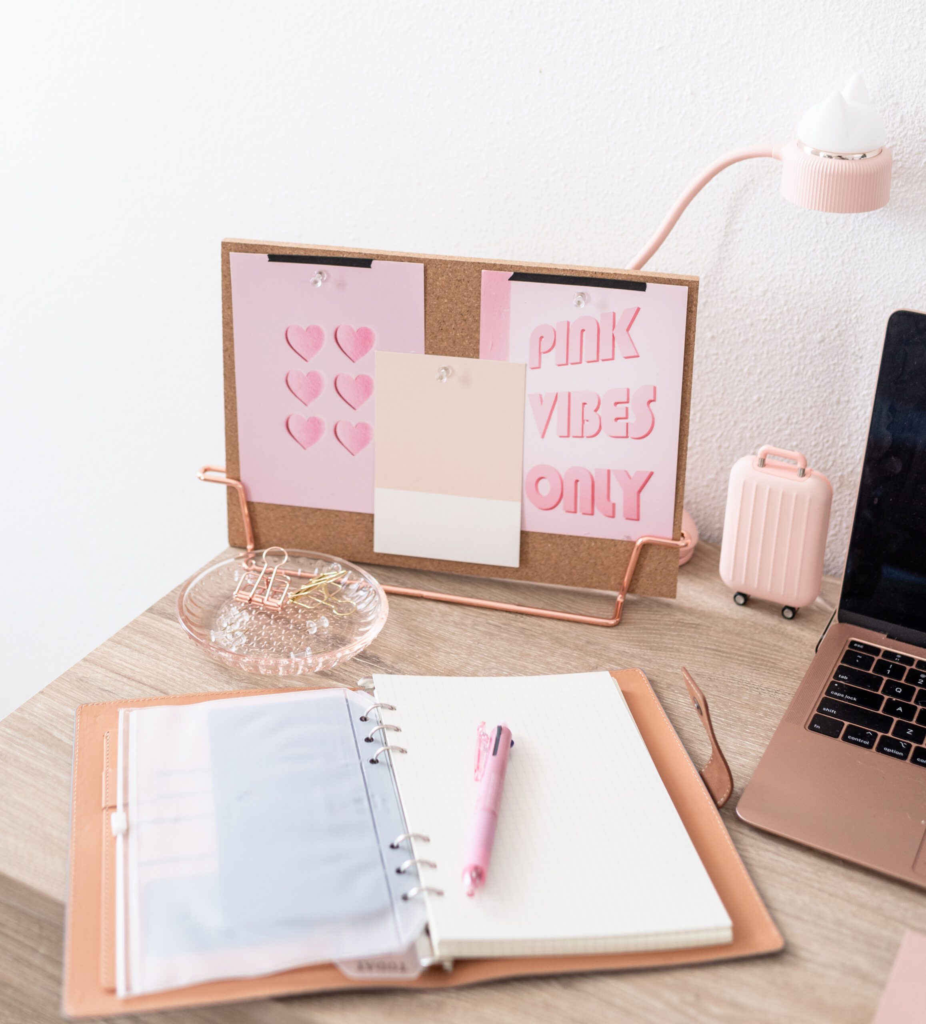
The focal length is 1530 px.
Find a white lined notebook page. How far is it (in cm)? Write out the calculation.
Position in the image: (549, 822)
Edges: (374, 678), (700, 945)
Size in pixels = √((700 - 374)² + (945 - 678)²) = 421 px
Actual size ≈ 22.7 cm
Depth = focal length · actual size / size in pixels = 1530 · 22.7 / 421 = 82.5 cm
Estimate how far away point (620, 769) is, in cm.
86.9
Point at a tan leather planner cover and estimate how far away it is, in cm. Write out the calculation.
Position in the image: (328, 976)
Edges: (72, 894), (743, 869)
Size in pixels = √((743 - 72)² + (894 - 869)²) = 671 px
Actual size ≈ 34.7 cm
Depth = focal length · actual size / size in pixels = 1530 · 34.7 / 671 = 79.1 cm
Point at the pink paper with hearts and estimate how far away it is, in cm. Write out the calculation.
Position in the image: (317, 374)
Edges: (294, 503), (333, 267)
Size in pixels = √((333 - 294)² + (503 - 267)²) = 239 px
Actual size ≈ 16.0 cm
Depth = focal length · actual size / size in pixels = 1530 · 16.0 / 239 = 102.4 cm
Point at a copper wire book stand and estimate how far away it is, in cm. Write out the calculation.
Position in the image: (471, 601)
Edges: (197, 474), (623, 605)
Size in pixels = √((623 - 197)² + (605 - 474)²) = 446 px
Actual size ≈ 30.0 cm
Depth = focal length · actual size / size in pixels = 1530 · 30.0 / 446 = 102.9 cm
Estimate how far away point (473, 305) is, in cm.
98.9
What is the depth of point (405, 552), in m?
1.062
